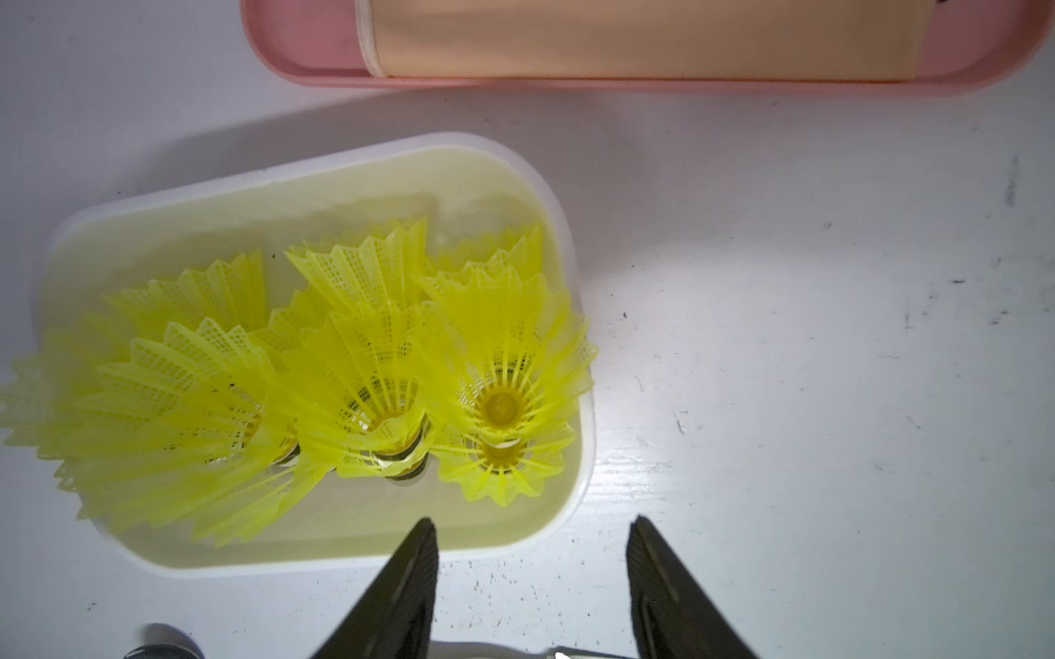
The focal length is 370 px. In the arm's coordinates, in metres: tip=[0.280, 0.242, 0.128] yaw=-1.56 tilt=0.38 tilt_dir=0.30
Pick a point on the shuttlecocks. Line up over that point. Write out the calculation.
Shuttlecocks: at (496, 400)
Where the gripper would land: (542, 450)
Offset right in the image ≈ -0.019 m
Offset up in the image ≈ 0.018 m
Image right, in the arm's axes = (cos(yaw), sin(yaw)) = (cos(-1.56), sin(-1.56)) = (0.011, -1.000)
Image up, in the arm's axes = (-sin(yaw), cos(yaw)) = (1.000, 0.011)
Move = offset right × image right + offset up × image up = -0.019 × (0.011, -1.000) + 0.018 × (1.000, 0.011) = (0.018, 0.019) m
Target = tip + move = (0.280, 0.242) + (0.018, 0.019) = (0.298, 0.261) m
Length of the move = √(0.018² + 0.019²) = 0.026 m
Lined up before moving (within 0.02 m)? 0.026 ≥ 0.02, so no
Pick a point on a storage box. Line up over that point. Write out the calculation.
Storage box: at (457, 141)
Where the gripper would land: (542, 450)
Offset right in the image ≈ -0.034 m
Offset up in the image ≈ 0.111 m
Image right, in the arm's axes = (cos(yaw), sin(yaw)) = (cos(-1.56), sin(-1.56)) = (0.011, -1.000)
Image up, in the arm's axes = (-sin(yaw), cos(yaw)) = (1.000, 0.011)
Move = offset right × image right + offset up × image up = -0.034 × (0.011, -1.000) + 0.111 × (1.000, 0.011) = (0.111, 0.035) m
Target = tip + move = (0.280, 0.242) + (0.111, 0.035) = (0.391, 0.277) m
Length of the move = √(0.111² + 0.035²) = 0.116 m
Lined up before moving (within 0.02 m)? 0.116 ≥ 0.02, so no
